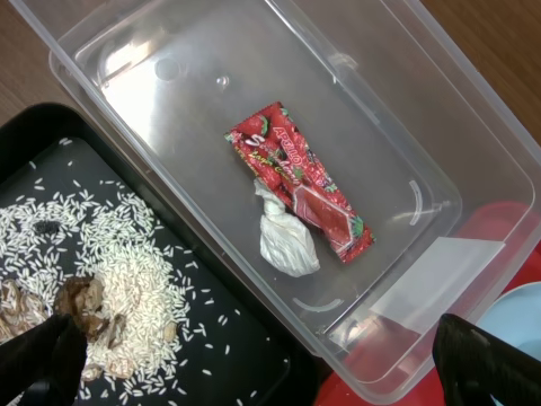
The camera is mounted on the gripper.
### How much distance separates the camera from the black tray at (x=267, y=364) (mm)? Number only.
277

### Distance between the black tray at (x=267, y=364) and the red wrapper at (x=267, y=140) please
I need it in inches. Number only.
6.7

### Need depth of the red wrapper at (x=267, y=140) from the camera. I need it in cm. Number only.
28.0

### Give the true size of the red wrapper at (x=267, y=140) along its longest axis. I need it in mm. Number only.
133

